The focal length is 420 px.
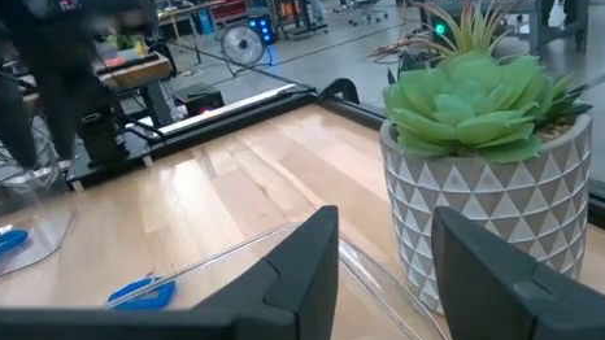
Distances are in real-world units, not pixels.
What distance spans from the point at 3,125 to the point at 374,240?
286 mm

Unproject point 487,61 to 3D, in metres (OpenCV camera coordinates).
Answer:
(0.108, -0.063, 0.237)

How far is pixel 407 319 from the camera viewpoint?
0.952 feet

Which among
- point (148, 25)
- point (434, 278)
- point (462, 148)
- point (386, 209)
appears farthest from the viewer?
point (386, 209)

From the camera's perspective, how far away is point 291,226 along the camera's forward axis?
441 mm

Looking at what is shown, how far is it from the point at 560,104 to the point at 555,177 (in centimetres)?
3.9

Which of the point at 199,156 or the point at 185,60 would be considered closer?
the point at 199,156

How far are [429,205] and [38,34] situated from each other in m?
0.266

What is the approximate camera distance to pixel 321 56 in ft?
12.508

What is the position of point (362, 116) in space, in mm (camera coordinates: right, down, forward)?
(97, -85, 667)

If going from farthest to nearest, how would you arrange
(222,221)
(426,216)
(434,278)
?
(222,221), (434,278), (426,216)

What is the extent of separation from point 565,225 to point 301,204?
0.289 metres

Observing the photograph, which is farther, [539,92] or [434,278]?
[434,278]

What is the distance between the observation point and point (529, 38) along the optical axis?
3.102 metres

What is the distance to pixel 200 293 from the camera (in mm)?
380

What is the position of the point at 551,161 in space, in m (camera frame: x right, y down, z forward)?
(0.128, -0.004, 0.206)

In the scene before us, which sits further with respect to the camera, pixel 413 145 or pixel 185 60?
pixel 185 60

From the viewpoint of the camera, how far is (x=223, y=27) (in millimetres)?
4310

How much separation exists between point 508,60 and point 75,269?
0.466 meters

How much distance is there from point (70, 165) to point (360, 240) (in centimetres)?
55.3

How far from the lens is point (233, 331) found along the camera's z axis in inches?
1.45

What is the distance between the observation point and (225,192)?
556 millimetres

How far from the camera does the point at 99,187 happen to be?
0.688 metres
